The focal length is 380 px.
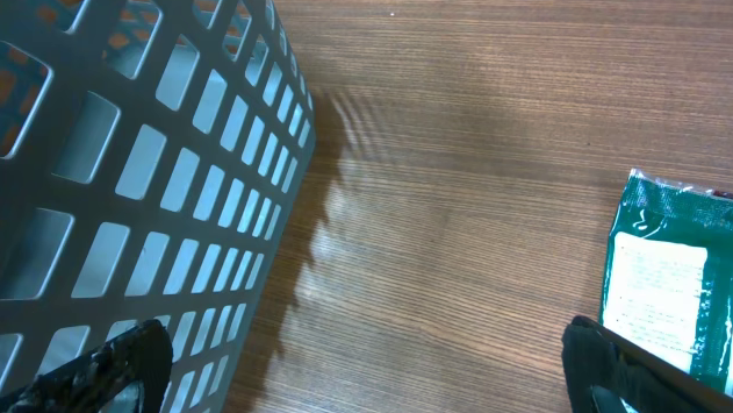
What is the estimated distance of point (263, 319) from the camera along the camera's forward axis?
0.311 m

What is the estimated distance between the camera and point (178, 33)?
144mm

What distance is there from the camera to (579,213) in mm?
278

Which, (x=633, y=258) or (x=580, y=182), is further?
(x=580, y=182)

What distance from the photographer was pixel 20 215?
4.17 inches

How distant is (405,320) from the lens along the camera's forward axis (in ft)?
0.941

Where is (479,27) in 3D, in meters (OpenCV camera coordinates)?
(0.100, -0.159, 0.333)

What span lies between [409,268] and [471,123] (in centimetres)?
12.9

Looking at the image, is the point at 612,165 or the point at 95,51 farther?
the point at 612,165

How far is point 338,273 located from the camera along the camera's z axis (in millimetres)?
307

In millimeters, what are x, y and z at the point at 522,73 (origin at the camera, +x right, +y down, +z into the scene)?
(130, -111, 314)

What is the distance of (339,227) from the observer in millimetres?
316

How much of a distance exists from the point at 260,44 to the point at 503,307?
0.236 m

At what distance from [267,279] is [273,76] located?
17.2cm

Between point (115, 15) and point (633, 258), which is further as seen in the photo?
point (633, 258)

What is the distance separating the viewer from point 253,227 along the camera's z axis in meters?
0.244

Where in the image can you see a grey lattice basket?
[123,171]

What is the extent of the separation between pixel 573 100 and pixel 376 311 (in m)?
0.229
